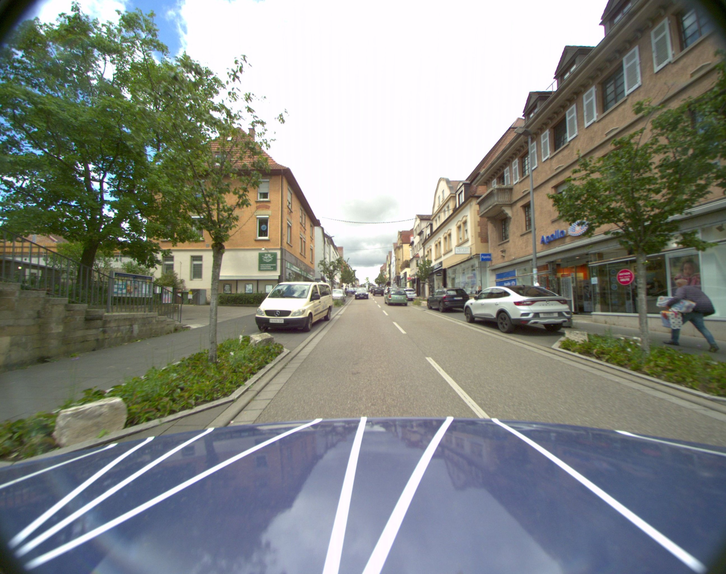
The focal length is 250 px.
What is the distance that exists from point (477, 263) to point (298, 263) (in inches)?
638

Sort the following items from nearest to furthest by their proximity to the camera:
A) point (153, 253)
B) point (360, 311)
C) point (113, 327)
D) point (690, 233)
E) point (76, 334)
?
point (76, 334) → point (113, 327) → point (690, 233) → point (153, 253) → point (360, 311)

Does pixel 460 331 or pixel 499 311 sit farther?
pixel 460 331

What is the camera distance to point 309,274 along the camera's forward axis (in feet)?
98.2

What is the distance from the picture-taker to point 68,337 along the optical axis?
556cm

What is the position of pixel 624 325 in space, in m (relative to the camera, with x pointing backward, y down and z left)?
(-8.90, 1.26, -9.10)

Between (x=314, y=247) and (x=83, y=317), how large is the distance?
28527 millimetres

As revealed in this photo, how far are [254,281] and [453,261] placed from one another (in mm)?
18910

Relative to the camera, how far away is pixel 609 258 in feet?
34.4

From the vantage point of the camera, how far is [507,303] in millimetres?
8328

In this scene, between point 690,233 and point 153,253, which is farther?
point 153,253

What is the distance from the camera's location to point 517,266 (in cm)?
1512

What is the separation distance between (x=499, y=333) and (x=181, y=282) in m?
22.7

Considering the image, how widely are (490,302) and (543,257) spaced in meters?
5.62

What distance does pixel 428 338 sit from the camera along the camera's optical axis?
27.4 feet

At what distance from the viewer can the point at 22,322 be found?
15.8 ft

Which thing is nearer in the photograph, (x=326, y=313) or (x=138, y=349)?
(x=138, y=349)

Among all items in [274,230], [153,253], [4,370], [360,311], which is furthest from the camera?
[274,230]

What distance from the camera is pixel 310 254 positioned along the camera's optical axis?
31.4 metres

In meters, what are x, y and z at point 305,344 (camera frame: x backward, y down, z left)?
(-7.73, 1.66, 1.79)

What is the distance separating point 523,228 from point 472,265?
8321mm

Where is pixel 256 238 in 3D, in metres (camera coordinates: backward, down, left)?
(-20.69, -4.16, 8.77)

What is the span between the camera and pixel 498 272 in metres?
17.3
